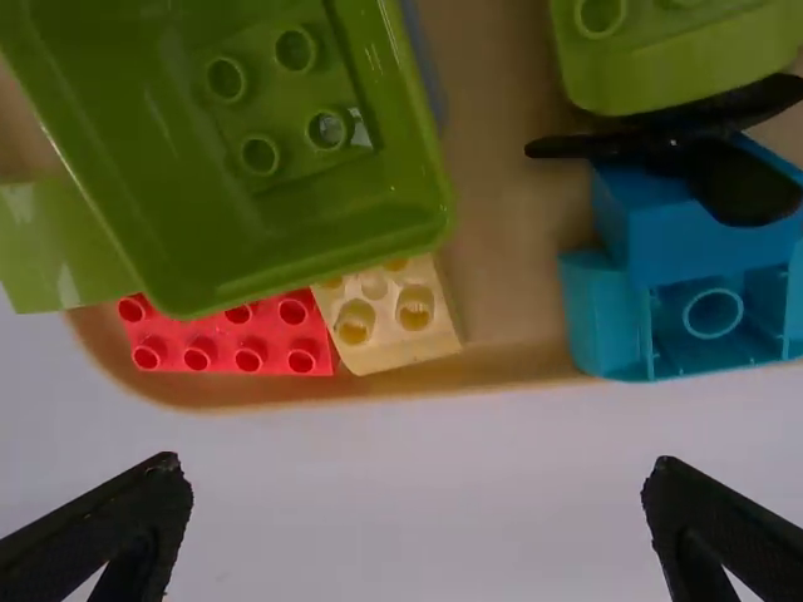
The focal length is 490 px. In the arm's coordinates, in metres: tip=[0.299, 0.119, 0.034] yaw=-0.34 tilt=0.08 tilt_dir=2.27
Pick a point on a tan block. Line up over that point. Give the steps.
Tan block: pixel (390, 314)
Spot straight below the gripper: (425, 363)
Gap right in the image ≈ -0.009 m
Gap up in the image ≈ 0.016 m
Image right, in the arm's axes = (cos(yaw), sin(yaw)) = (cos(-0.34), sin(-0.34)) = (0.943, -0.333)
Image up, in the arm's axes = (-sin(yaw), cos(yaw)) = (0.333, 0.943)
Move = gap right · image right + gap up · image up = -0.009 · (0.943, -0.333) + 0.016 · (0.333, 0.943) = (-0.003, 0.018) m
Target = tip + move = (0.299, 0.119) + (-0.003, 0.018) = (0.296, 0.137) m
Distance to move = √((-0.003)² + 0.018²) = 0.018 m
Lined up already (within 0.02 m)? 0.018 < 0.02, so yes
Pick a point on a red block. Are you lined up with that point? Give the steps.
Red block: pixel (227, 343)
Spot straight below the gripper: (425, 363)
Gap right in the image ≈ -0.059 m
Gap up in the image ≈ 0.001 m
Image right, in the arm's axes = (cos(yaw), sin(yaw)) = (cos(-0.34), sin(-0.34)) = (0.943, -0.333)
Image up, in the arm's axes = (-sin(yaw), cos(yaw)) = (0.333, 0.943)
Move = gap right · image right + gap up · image up = -0.059 · (0.943, -0.333) + 0.001 · (0.333, 0.943) = (-0.055, 0.021) m
Target = tip + move = (0.299, 0.119) + (-0.055, 0.021) = (0.244, 0.140) m
Distance to move = √((-0.055)² + 0.021²) = 0.059 m
Lined up (within 0.02 m)? 0.059 ≥ 0.02, so no
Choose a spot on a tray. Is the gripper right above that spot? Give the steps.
Tray: pixel (501, 366)
Spot straight below the gripper: (425, 363)
Gap right in the image ≈ 0.023 m
Gap up in the image ≈ -0.007 m
Image right, in the arm's axes = (cos(yaw), sin(yaw)) = (cos(-0.34), sin(-0.34)) = (0.943, -0.333)
Image up, in the arm's axes = (-sin(yaw), cos(yaw)) = (0.333, 0.943)
Move = gap right · image right + gap up · image up = 0.023 · (0.943, -0.333) + (-0.007) · (0.333, 0.943) = (0.019, -0.014) m
Target = tip + move = (0.299, 0.119) + (0.019, -0.014) = (0.318, 0.105) m
Distance to move = √(0.019² + (-0.014)²) = 0.024 m
Lined up (within 0.02 m)? 0.024 ≥ 0.02, so no
